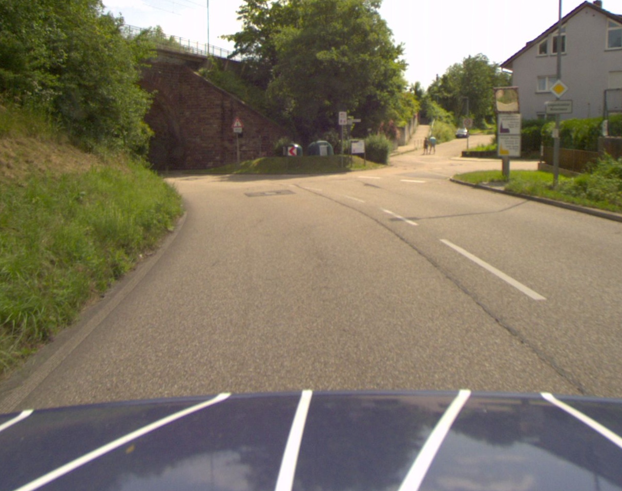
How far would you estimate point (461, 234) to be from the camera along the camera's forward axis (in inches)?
329

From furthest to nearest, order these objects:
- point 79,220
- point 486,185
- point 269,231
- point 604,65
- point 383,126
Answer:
point 383,126
point 604,65
point 486,185
point 269,231
point 79,220

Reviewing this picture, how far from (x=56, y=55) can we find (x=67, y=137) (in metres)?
2.05

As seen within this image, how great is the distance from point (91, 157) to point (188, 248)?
6.09 meters

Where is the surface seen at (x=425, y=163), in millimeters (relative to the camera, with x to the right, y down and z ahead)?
(7320, -5319, 29496)

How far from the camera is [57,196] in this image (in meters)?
7.15

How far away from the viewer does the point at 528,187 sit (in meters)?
12.5

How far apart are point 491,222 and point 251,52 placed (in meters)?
32.8

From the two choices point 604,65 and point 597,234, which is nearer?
point 597,234

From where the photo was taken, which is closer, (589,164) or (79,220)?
(79,220)

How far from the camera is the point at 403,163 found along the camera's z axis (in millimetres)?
30564

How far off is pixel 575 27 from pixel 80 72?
34.7m

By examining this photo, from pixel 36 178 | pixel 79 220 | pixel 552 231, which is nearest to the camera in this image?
pixel 79 220

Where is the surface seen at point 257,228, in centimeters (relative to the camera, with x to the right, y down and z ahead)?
(-117, -42, 1034)

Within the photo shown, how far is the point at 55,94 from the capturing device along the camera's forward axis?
10397mm

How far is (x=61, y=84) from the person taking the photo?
418 inches

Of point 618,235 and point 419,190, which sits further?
point 419,190

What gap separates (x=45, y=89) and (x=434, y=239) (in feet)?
26.2

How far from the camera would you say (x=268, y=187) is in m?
20.6

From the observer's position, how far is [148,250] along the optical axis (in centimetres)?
755

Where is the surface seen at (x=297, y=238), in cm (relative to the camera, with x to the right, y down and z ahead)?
(-25, -16, 864)

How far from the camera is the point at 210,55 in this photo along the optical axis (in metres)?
35.2

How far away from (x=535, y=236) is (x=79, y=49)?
11089 mm
